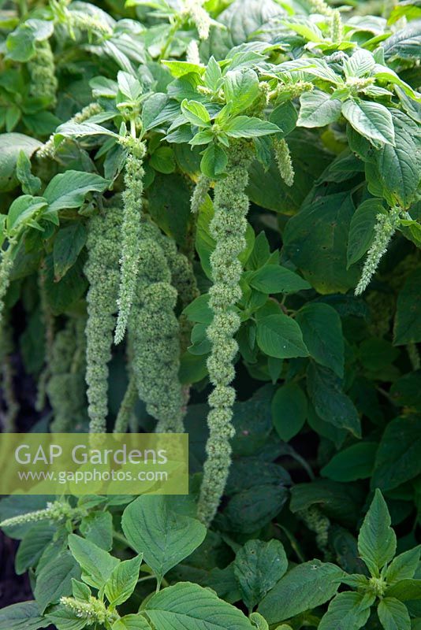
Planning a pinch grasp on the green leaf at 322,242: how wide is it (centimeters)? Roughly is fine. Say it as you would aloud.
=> seven centimetres
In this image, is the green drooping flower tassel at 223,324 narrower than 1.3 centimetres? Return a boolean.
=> false
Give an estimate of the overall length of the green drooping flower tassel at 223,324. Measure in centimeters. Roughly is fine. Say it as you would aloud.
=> forty centimetres
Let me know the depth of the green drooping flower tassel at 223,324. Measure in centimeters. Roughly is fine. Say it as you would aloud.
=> one hundred six centimetres
